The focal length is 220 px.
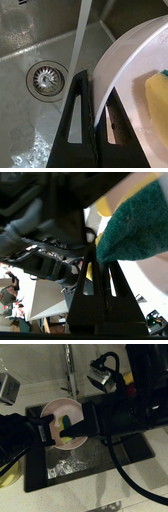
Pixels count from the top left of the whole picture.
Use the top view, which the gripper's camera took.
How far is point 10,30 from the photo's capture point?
473 millimetres

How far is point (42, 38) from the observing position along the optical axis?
573mm

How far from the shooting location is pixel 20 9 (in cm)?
43.6

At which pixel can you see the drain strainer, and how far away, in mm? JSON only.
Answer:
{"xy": [47, 80], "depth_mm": 558}

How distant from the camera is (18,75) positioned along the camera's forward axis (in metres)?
0.542

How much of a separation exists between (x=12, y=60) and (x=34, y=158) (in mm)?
254

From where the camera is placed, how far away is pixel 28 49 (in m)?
0.572

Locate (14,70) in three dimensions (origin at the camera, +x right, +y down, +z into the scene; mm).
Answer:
(-180, -34, 543)

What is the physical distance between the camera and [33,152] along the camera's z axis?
483 millimetres

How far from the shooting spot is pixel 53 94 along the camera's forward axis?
21.54 inches

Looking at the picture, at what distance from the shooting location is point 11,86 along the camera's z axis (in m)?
0.527

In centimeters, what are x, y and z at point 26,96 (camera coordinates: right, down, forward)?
(-14.3, 3.1, 52.9)

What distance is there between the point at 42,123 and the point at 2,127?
93 mm

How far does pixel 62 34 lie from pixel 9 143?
12.72 inches

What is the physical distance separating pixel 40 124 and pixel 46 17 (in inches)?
10.11
